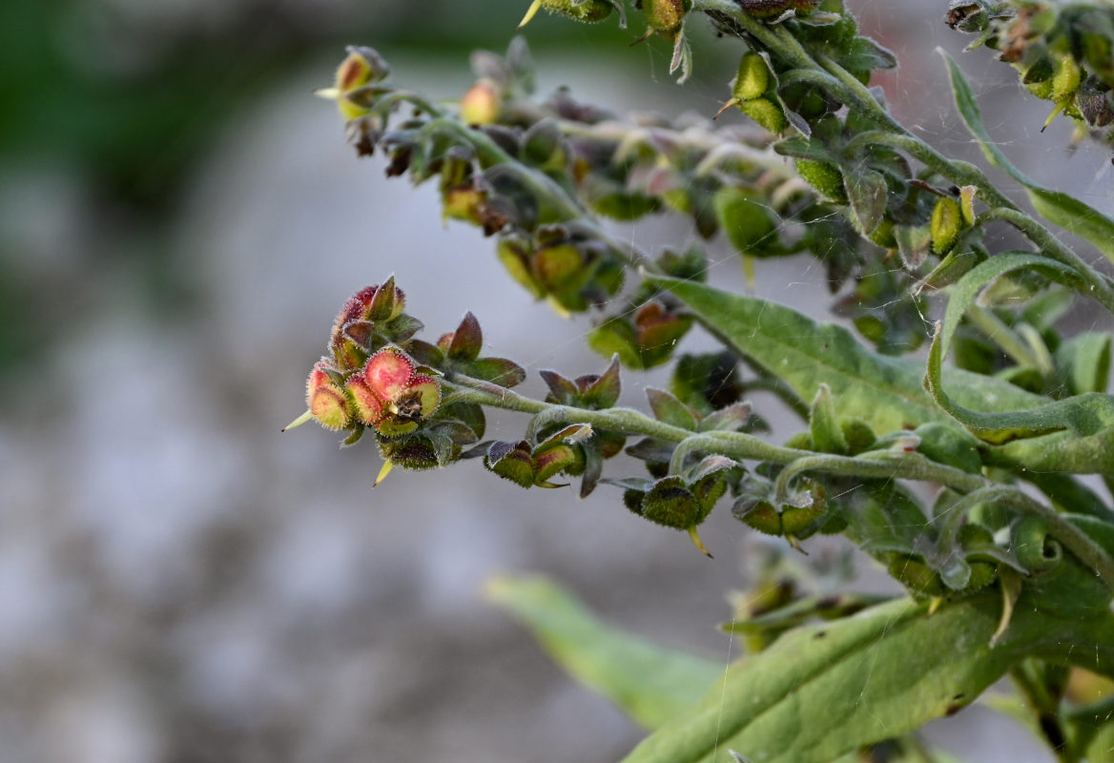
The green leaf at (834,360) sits 22 cm from the camera.
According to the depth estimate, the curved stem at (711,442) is 19 cm from the camera.
